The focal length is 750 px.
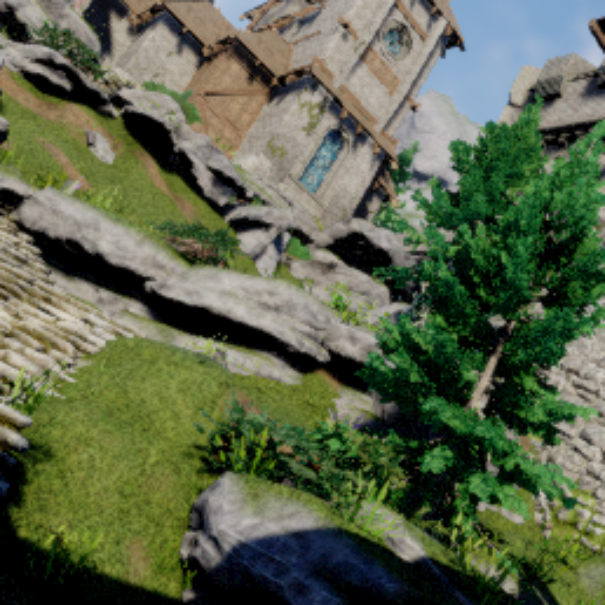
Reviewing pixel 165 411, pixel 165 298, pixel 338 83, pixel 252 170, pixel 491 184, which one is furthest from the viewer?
pixel 338 83

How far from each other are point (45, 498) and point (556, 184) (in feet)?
29.9

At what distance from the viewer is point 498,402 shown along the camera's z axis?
1218 cm

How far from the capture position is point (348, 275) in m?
35.5

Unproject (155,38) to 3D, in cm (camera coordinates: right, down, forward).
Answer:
(-709, -1336, 4264)

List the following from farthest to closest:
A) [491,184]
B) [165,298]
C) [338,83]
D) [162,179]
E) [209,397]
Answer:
[338,83], [162,179], [491,184], [165,298], [209,397]

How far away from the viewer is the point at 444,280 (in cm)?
1179

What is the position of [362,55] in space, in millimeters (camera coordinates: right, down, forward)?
(3561, -13100, 42183)

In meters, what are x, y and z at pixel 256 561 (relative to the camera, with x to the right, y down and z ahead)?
(-0.43, 2.62, 7.49)

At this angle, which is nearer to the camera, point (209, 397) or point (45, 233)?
point (209, 397)

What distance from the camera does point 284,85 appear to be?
4260 centimetres

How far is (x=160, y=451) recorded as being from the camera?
32.4 feet

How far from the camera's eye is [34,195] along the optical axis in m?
17.9

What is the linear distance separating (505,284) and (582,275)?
1.55 metres

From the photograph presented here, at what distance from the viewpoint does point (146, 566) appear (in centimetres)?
837

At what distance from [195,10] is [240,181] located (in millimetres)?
19236

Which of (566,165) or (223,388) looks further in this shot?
(566,165)

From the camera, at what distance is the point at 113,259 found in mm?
17179

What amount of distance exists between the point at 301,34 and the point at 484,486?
40.3 m

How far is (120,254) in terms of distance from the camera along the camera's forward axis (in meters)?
17.2

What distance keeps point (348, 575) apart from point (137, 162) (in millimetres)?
21365

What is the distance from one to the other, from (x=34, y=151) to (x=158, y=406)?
1310 centimetres

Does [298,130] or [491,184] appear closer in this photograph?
[491,184]
